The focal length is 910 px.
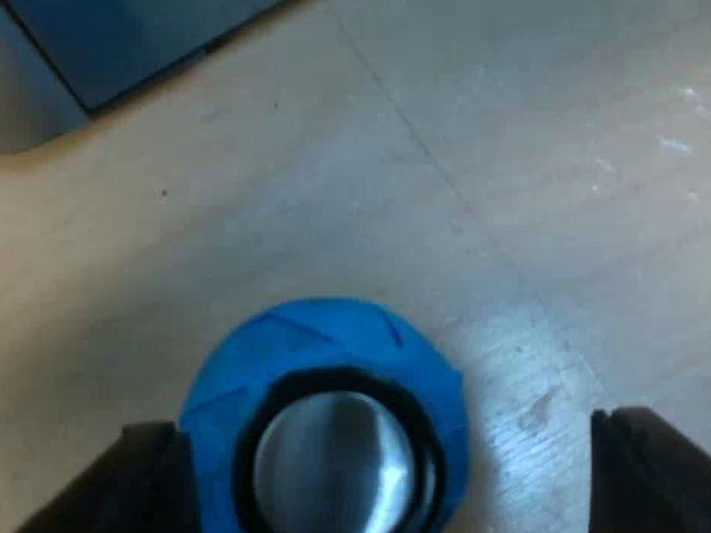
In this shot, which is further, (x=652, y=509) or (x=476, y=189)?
(x=476, y=189)

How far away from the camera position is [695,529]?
0.086 metres

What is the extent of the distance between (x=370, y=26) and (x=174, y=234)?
0.183 feet

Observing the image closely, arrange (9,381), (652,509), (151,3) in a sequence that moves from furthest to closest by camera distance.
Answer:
1. (9,381)
2. (151,3)
3. (652,509)

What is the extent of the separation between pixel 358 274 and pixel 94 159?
5.4 centimetres

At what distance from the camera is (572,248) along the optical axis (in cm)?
17.6

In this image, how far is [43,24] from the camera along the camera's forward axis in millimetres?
135

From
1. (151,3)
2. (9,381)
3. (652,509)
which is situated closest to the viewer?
(652,509)

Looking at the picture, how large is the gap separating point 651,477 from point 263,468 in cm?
4.1

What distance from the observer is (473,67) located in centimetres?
18.0

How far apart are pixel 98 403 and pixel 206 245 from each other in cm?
3.5

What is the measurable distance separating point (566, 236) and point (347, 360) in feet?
0.195

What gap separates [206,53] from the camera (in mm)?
177

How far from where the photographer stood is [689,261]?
6.98 inches

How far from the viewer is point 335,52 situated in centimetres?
17.9

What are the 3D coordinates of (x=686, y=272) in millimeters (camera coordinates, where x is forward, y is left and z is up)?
(177, -64, -1)

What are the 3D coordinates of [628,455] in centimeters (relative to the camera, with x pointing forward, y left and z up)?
(10.2, -3.1, -2.1)

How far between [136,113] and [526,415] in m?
0.093

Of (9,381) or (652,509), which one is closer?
(652,509)

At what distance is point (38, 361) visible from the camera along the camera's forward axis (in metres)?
0.167

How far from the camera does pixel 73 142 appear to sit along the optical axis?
0.173 m

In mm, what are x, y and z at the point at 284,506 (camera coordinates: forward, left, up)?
(99, 8, -26)
